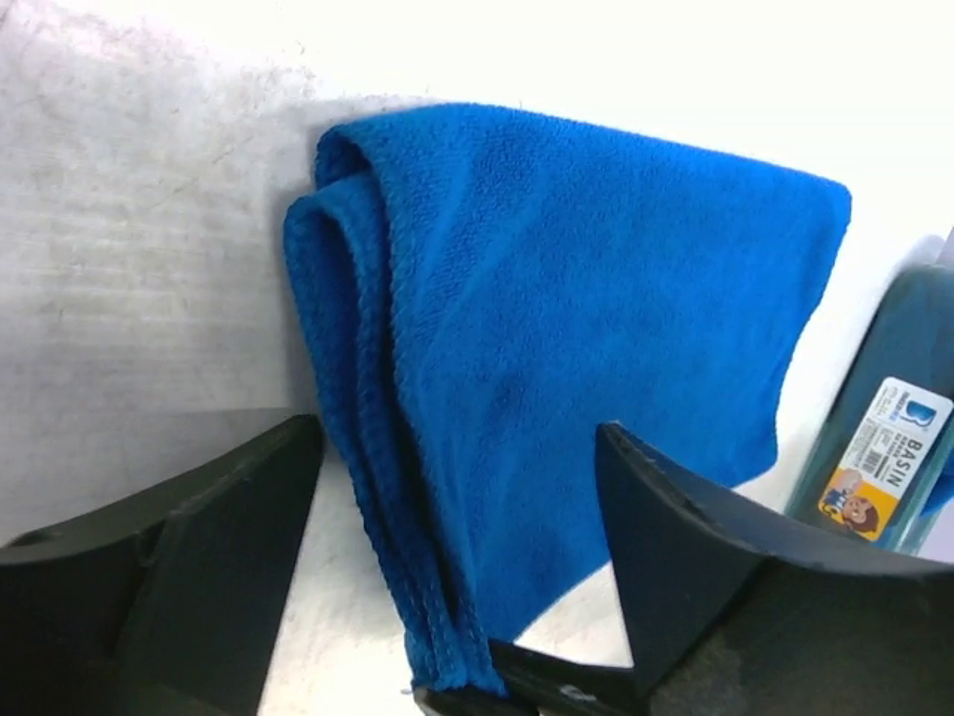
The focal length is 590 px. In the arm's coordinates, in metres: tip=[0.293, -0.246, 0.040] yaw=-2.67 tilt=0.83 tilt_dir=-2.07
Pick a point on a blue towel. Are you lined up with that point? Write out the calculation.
Blue towel: pixel (517, 279)
Where the gripper would land, going straight down: (438, 421)
Gap right in the picture ≈ 0.032 m
Gap up in the picture ≈ 0.031 m
Picture right, in the arm's axes = (cos(yaw), sin(yaw)) = (cos(-2.67), sin(-2.67)) = (-0.891, -0.454)
Picture up, in the arm's axes = (-sin(yaw), cos(yaw)) = (0.454, -0.891)
Move = gap right × picture right + gap up × picture up = 0.032 × (-0.891, -0.454) + 0.031 × (0.454, -0.891) = (-0.014, -0.042) m
Target = tip + move = (0.293, -0.246) + (-0.014, -0.042) = (0.279, -0.288) m
Length of the move = √((-0.014)² + (-0.042)²) = 0.044 m
Lined up (within 0.02 m)? 0.044 ≥ 0.02, so no
